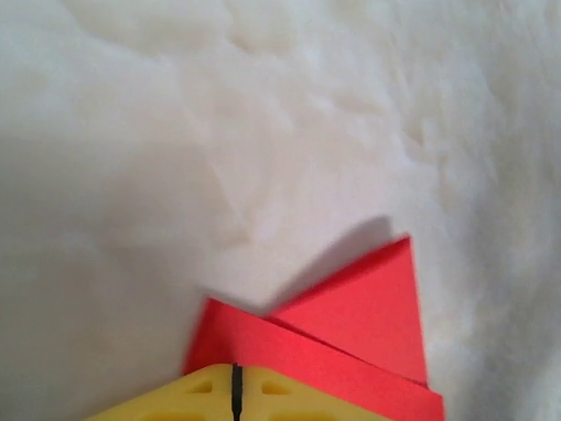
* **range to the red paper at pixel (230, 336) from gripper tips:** 1 cm.
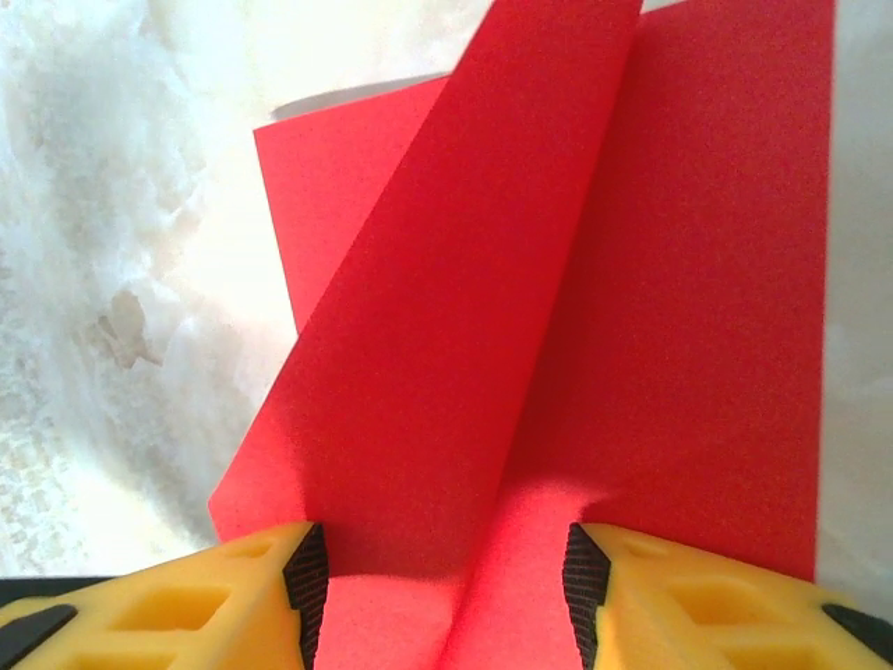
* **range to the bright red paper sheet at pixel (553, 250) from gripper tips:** 5 cm.
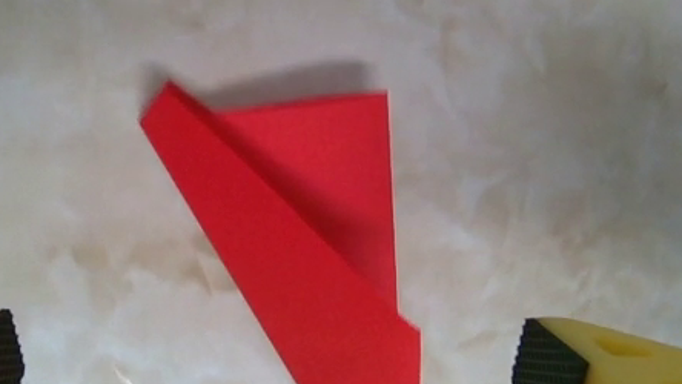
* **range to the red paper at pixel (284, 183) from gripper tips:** 10 cm.
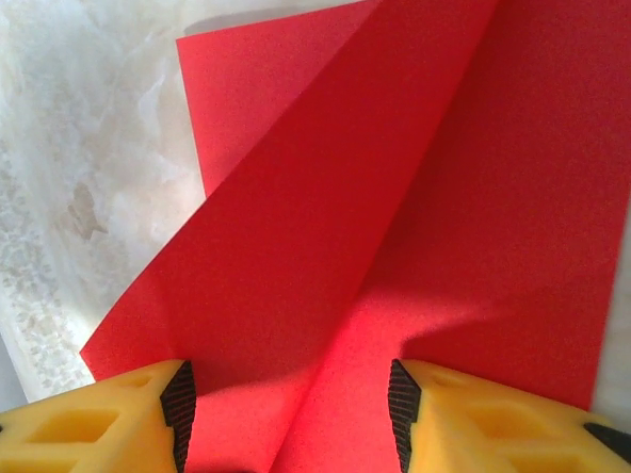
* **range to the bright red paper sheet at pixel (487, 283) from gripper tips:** 5 cm.
